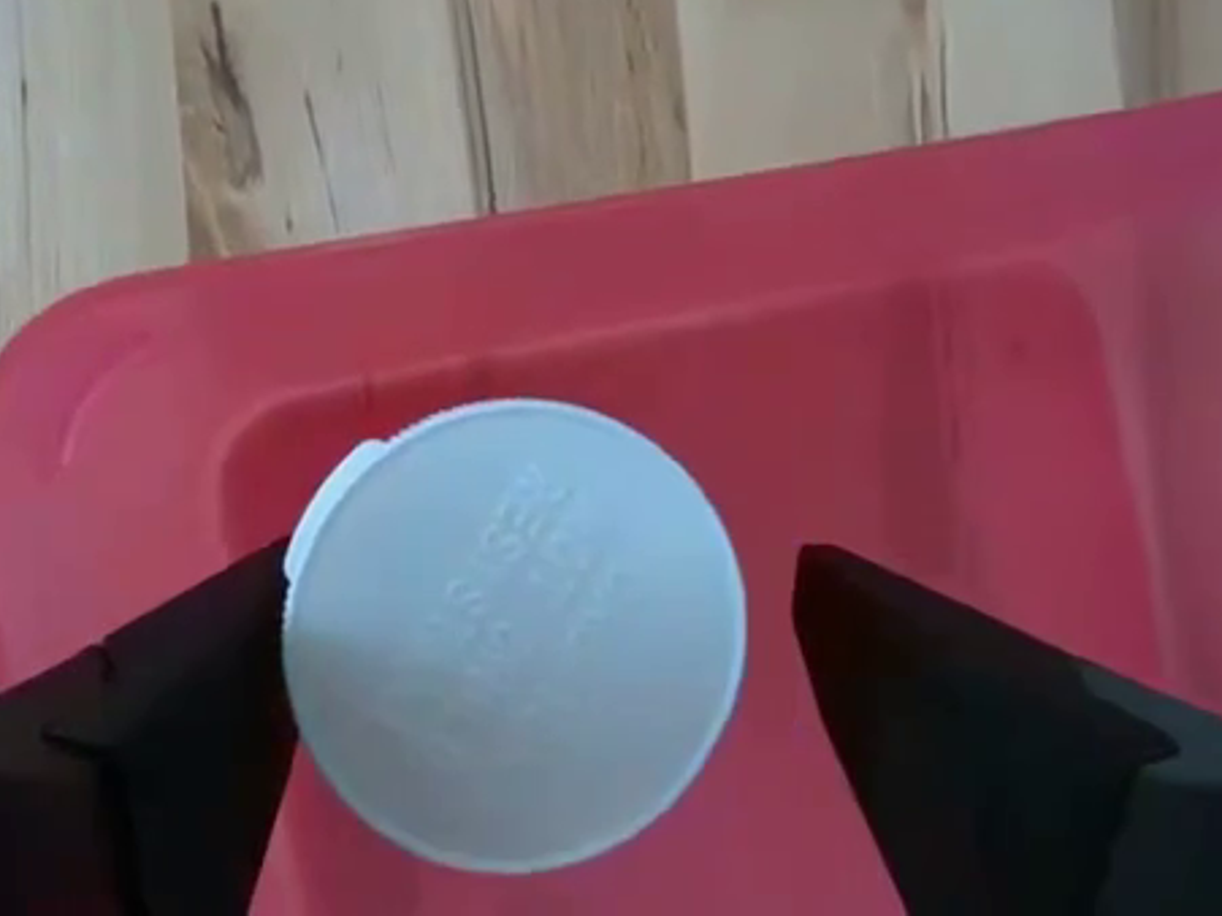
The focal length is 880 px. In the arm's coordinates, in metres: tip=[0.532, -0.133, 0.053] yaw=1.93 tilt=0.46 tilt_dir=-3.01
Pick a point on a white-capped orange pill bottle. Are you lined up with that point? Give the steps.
White-capped orange pill bottle: at (516, 630)
Spot straight below the gripper: (575, 589)
Offset right in the picture ≈ -0.011 m
Offset up in the picture ≈ -0.002 m
Picture right, in the arm's axes = (cos(yaw), sin(yaw)) = (cos(1.93), sin(1.93)) = (-0.352, 0.936)
Picture up, in the arm's axes = (-sin(yaw), cos(yaw)) = (-0.936, -0.352)
Move = offset right * picture right + offset up * picture up = -0.011 * (-0.352, 0.936) + (-0.002) * (-0.936, -0.352) = (0.006, -0.010) m
New position = tip + move = (0.532, -0.133) + (0.006, -0.010) = (0.538, -0.143) m
Length of the move = sqrt(0.006^2 + (-0.010)^2) = 0.012 m
Lined up (within 0.02 m)? 0.012 < 0.02, so yes
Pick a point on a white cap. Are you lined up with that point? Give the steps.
White cap: at (299, 578)
Spot straight below the gripper: (575, 589)
Offset right in the picture ≈ -0.032 m
Offset up in the picture ≈ 0.003 m
Picture right, in the arm's axes = (cos(yaw), sin(yaw)) = (cos(1.93), sin(1.93)) = (-0.352, 0.936)
Picture up, in the arm's axes = (-sin(yaw), cos(yaw)) = (-0.936, -0.352)
Move = offset right * picture right + offset up * picture up = -0.032 * (-0.352, 0.936) + 0.003 * (-0.936, -0.352) = (0.008, -0.031) m
New position = tip + move = (0.532, -0.133) + (0.008, -0.031) = (0.540, -0.164) m
Length of the move = sqrt(0.008^2 + (-0.031)^2) = 0.032 m
Lined up (within 0.02 m)? 0.032 >= 0.02, so no
